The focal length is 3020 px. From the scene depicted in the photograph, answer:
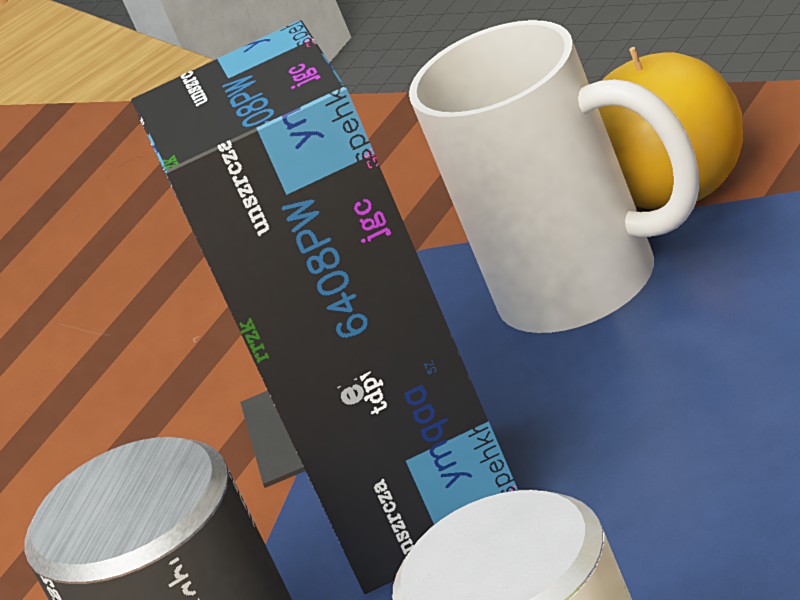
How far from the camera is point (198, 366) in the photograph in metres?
1.293

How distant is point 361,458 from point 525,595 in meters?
0.222

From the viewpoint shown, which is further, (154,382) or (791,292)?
(154,382)

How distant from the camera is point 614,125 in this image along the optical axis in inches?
48.32

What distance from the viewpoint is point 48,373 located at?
133.4 cm

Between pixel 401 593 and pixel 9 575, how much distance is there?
35.4cm

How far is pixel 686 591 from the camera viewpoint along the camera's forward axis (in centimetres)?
104.7

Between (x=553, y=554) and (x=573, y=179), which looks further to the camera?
(x=573, y=179)

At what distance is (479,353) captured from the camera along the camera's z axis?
1221mm

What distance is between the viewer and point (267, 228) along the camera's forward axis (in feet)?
3.400

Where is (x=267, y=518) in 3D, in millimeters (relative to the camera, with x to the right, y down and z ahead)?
(-52, 85, 1178)

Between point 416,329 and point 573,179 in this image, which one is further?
point 573,179

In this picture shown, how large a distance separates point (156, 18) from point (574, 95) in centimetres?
175.7

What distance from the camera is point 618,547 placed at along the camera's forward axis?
1.082 metres

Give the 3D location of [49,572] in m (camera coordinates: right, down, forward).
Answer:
(-0.116, 0.090, 0.999)

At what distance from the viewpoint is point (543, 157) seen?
117.1 centimetres

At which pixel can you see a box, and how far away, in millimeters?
(326, 293), 1053 millimeters

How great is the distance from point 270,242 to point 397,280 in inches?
1.95
